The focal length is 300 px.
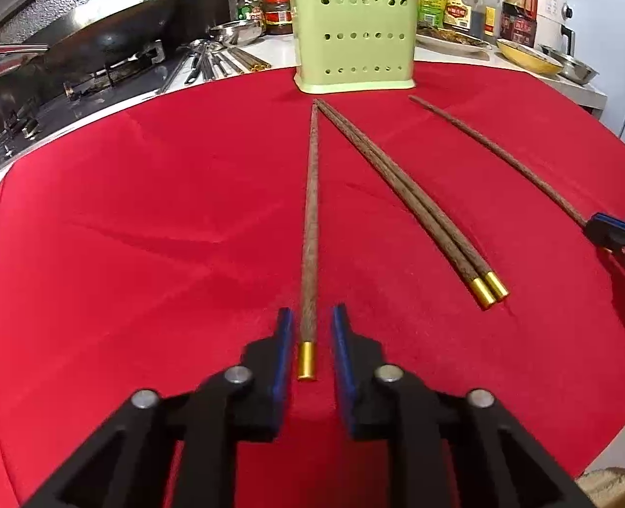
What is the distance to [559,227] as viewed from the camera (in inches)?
6.33

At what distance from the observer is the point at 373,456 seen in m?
0.095

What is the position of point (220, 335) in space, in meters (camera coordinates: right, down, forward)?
(-0.042, 0.038, 0.131)

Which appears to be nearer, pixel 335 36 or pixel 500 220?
pixel 500 220

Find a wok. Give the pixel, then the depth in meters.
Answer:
[115,33], 0.329 meters

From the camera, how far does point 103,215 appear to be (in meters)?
0.190

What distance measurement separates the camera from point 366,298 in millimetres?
140

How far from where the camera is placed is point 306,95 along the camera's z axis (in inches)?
11.68

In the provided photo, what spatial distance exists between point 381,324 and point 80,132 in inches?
18.18

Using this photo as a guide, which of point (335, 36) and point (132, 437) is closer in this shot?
point (132, 437)

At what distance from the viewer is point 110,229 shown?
18.0 cm

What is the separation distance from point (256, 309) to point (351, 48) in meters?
0.282

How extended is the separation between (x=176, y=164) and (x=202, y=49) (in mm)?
511

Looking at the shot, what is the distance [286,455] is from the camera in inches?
3.83

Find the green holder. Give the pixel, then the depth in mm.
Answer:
(355, 48), 264 mm

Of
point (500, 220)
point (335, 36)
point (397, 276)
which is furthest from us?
point (335, 36)

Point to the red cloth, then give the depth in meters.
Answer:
(115,258), 0.163 meters

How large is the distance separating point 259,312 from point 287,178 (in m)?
0.101

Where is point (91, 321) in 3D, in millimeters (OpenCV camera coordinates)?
(-126, 40, 135)

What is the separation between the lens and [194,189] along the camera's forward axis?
0.200m
